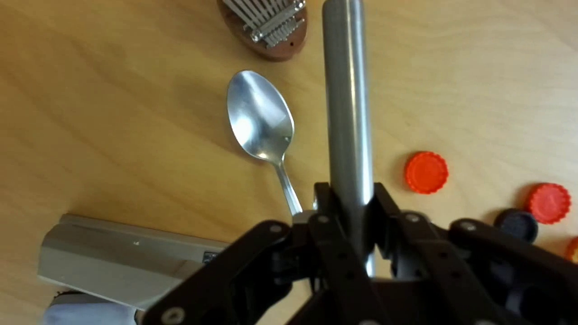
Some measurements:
At which pixel can you see a thumb piano, and how far away, in inches?

column 276, row 27, 8.6 in

spoon visible? Write 1 for yes and 0 for no.

1

What's the distance from my viewpoint to pixel column 250, row 27?

8.5 in.

Determine the distance from pixel column 61, row 152 to pixel column 554, row 52.

14.2 in.

